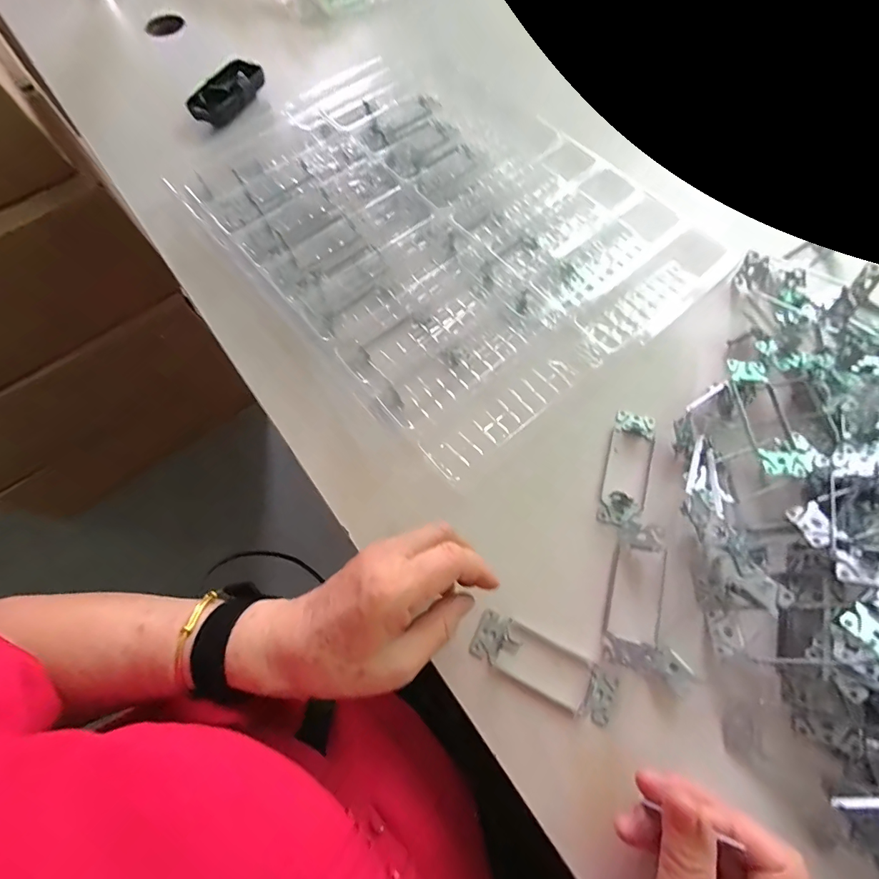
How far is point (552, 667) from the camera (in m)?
0.29
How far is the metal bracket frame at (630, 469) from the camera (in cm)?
34.7
